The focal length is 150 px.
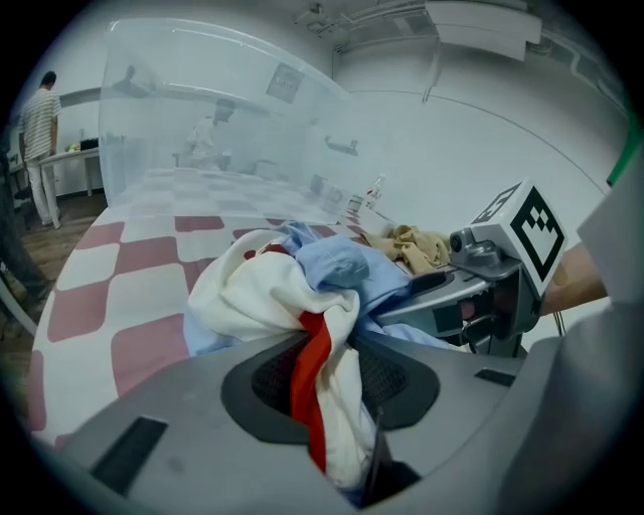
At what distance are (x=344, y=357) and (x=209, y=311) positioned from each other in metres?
0.101

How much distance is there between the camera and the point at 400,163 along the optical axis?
59.0 centimetres

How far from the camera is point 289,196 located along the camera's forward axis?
0.523 m

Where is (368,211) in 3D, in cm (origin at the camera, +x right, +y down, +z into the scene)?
(17.0, -18.1, 57.4)

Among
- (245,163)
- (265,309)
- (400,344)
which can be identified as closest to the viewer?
(400,344)

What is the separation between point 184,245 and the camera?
0.553ft

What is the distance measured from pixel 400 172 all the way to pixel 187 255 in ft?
2.572

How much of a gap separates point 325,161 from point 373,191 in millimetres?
262

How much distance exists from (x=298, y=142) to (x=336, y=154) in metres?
0.197

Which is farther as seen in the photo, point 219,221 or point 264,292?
point 219,221

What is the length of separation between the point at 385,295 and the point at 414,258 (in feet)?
1.161

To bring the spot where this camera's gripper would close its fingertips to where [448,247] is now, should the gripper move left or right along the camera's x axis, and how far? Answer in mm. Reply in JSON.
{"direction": "right", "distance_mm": 364}

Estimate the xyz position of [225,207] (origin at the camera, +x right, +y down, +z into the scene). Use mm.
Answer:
(-219, -110, 292)

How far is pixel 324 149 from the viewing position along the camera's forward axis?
0.525 metres

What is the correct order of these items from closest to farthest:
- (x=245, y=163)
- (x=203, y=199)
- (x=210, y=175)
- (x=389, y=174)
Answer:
(x=203, y=199) → (x=210, y=175) → (x=245, y=163) → (x=389, y=174)

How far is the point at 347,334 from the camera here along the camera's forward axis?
8.9cm

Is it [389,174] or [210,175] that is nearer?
[210,175]

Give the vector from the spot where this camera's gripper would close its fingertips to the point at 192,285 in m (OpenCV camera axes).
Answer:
(-0.155, -0.023, 0.026)

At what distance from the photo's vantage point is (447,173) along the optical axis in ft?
1.532

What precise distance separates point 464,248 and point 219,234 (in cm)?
32.6

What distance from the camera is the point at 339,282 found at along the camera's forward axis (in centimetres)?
10.1

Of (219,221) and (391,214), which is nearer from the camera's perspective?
(219,221)

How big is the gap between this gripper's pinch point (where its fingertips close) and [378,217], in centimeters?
51.9

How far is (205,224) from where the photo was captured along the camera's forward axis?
0.222 metres

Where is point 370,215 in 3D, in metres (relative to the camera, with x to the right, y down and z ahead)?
(0.176, -0.164, 0.569)

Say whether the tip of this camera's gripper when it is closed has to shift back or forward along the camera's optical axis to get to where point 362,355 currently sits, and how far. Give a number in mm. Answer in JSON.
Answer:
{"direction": "back", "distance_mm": 30}

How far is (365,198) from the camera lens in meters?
0.698
